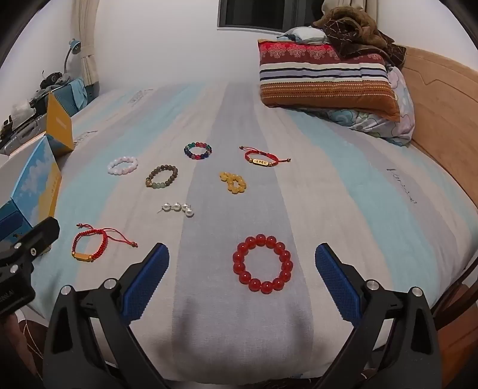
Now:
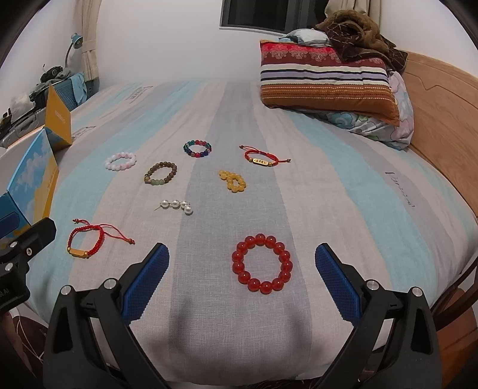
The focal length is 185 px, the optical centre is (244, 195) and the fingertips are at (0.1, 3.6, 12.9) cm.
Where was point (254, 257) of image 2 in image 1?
[255, 258]
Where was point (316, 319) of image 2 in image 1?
[317, 318]
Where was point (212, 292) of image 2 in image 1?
[215, 292]
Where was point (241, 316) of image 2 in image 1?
[243, 316]
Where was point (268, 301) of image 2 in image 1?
[269, 301]
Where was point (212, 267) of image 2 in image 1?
[214, 269]
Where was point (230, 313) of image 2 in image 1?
[232, 313]
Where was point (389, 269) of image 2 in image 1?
[390, 268]
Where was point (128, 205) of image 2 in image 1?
[130, 209]
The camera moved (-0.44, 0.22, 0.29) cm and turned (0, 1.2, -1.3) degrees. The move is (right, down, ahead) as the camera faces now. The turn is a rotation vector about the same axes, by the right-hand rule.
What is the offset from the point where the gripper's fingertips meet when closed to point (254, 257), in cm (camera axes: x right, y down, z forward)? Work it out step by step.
In image 1: (255, 258)
Lens distortion: small
Without the rotation = (255, 258) rotated by (0, -1.2, 1.3) degrees = (250, 258)
Shift in x = 250 - 254 = -4 px, too small to triangulate
Estimated depth ~ 20.7 cm
Right of the camera ~ 1.2 cm
Down from the camera ~ 7.4 cm
From the fingertips = (right, down, depth) - fingertips = (1.2, 7.4, 20.7) - (0.1, 3.6, 12.9) = (1.1, 3.8, 7.8) cm
Is that point where the fingertips would close? no
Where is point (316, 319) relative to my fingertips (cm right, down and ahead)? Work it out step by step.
In image 1: (317, 318)
Lens distortion: too large to triangulate
Estimated depth ~ 15.1 cm
Right of the camera ~ 7.6 cm
Down from the camera ~ 13.1 cm
From the fingertips = (right, down, depth) - fingertips = (7.6, 13.1, 15.1) - (0.1, 3.6, 12.9) = (7.5, 9.5, 2.2) cm
Is that point where the fingertips would close? no
